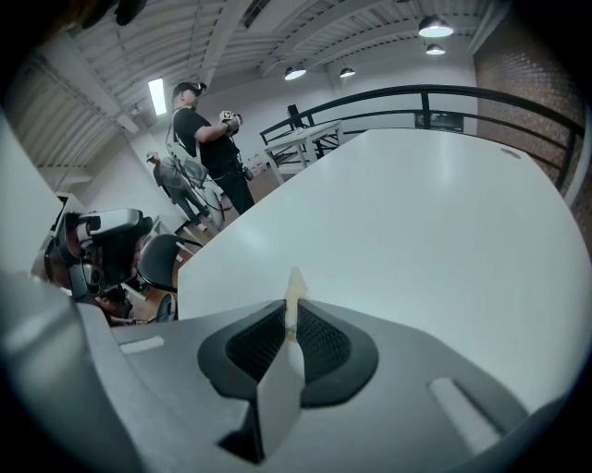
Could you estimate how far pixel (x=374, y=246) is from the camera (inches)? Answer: approximately 5.1 in
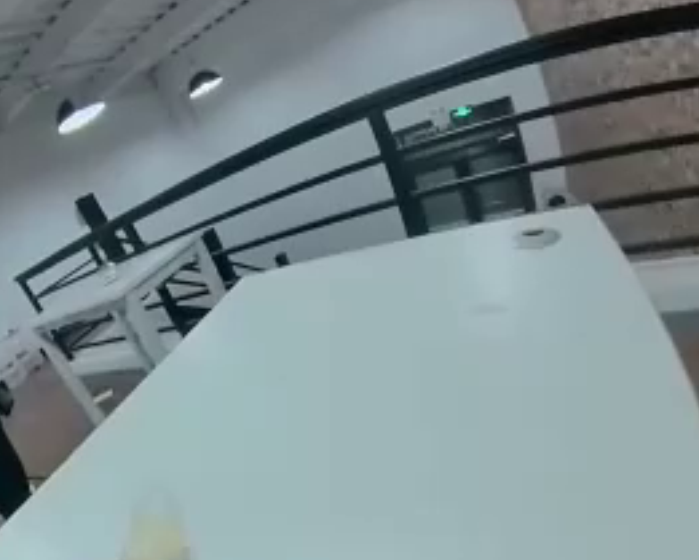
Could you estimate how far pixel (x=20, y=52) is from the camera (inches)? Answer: approximately 110.3 in
